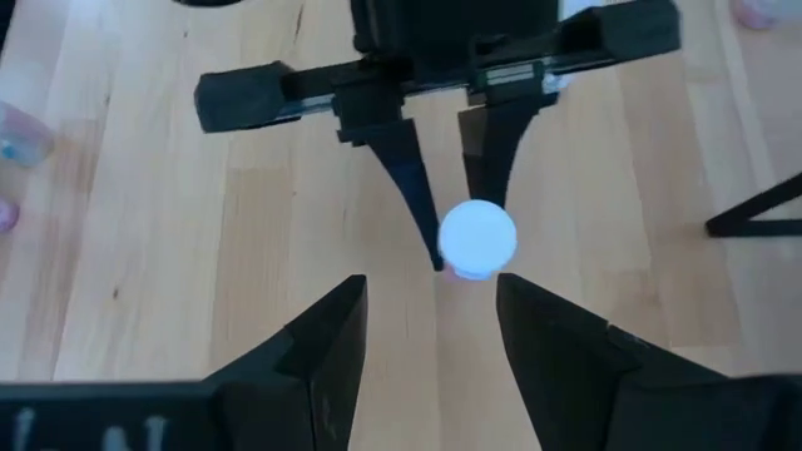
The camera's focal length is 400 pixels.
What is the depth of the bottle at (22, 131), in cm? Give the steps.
Physical size ≈ 3.3 cm
Edges: (9, 158), (31, 115)
Apparent size = √((31 - 9)² + (158 - 115)²) = 48 px
Depth = focal length · physical size / apparent size = 400 · 3.3 / 48 = 27.5 cm
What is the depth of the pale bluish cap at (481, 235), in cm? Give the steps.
Physical size ≈ 2.6 cm
Edges: (448, 261), (507, 216)
Apparent size = √((507 - 448)² + (261 - 216)²) = 74 px
Depth = focal length · physical size / apparent size = 400 · 2.6 / 74 = 14.1 cm
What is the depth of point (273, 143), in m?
0.285
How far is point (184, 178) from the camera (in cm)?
28.0
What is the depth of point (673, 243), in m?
0.258
